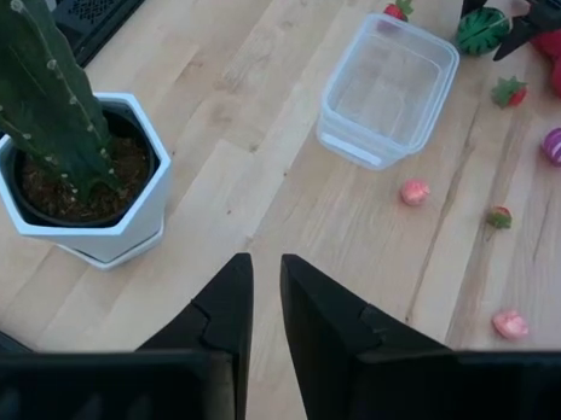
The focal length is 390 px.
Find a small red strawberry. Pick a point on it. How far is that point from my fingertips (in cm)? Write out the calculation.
Where the fingertips would meet: pixel (270, 275), depth ≈ 11.0 cm
Small red strawberry: pixel (509, 93), depth ≈ 52.2 cm
Forward = object depth − fingertip depth = 52.2 − 11.0 = 41.2 cm
Right of the fingertips ≈ 36.1 cm
Down from the fingertips ≈ -17.2 cm
Distance = √(forward² + right² + down²) = √(41.2² + 36.1² + (-17.2)²) = 57.4 cm
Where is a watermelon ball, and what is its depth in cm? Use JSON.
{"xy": [485, 23], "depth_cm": 52.2}
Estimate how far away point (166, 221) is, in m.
0.442
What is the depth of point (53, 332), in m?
0.393
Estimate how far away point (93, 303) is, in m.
0.406
